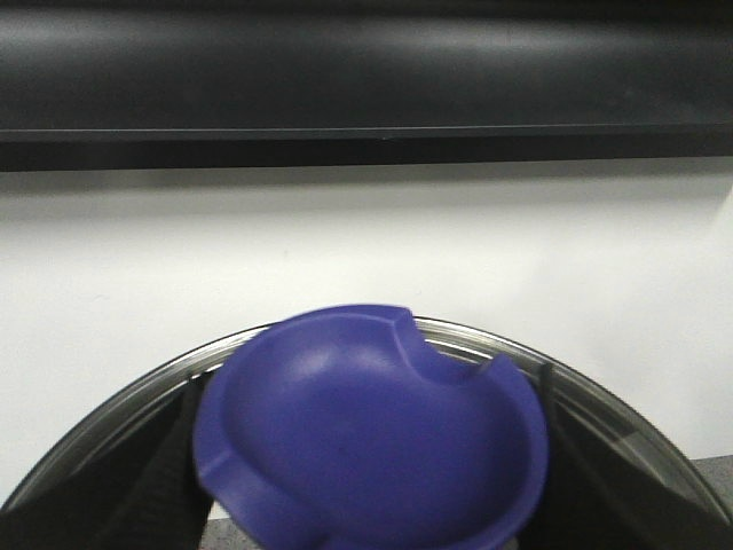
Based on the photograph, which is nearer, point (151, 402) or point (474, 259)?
point (151, 402)

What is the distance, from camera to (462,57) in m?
0.355

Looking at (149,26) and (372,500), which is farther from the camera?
(149,26)

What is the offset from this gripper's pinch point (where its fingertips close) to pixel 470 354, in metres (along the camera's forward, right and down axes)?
(0.055, 0.032, -0.002)

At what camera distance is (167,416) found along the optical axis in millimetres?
89

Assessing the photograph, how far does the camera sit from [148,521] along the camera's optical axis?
2.87 inches

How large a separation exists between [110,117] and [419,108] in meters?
0.175

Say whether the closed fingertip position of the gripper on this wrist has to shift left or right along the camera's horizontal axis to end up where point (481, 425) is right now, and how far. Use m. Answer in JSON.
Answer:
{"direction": "right", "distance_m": 0.021}

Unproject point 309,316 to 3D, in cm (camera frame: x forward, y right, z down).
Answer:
(11.8, -1.2, 1.4)

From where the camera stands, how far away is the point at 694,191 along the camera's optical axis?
45.7cm

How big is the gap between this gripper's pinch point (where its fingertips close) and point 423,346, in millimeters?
18

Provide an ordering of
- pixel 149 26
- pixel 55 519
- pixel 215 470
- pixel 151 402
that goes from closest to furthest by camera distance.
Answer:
pixel 55 519 < pixel 215 470 < pixel 151 402 < pixel 149 26

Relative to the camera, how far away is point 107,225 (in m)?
0.385

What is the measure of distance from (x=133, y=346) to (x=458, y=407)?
0.366m

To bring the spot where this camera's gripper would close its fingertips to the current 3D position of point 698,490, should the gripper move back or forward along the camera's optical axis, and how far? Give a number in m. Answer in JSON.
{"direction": "forward", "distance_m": 0.030}

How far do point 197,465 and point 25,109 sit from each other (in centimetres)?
28.5

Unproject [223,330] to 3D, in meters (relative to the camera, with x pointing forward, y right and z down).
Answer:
(0.426, -0.108, 0.059)

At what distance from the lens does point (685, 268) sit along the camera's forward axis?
18.82 inches

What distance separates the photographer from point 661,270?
47.5 cm

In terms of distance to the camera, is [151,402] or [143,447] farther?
[151,402]

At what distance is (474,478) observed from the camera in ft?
0.313

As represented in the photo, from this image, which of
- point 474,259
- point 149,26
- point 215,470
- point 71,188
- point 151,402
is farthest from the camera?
point 474,259

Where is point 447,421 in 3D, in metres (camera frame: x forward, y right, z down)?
(0.105, 0.015, 0.031)

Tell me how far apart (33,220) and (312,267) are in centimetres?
18.7

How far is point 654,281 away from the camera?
0.477m

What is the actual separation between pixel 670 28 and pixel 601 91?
0.073 m

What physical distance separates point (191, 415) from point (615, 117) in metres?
0.352
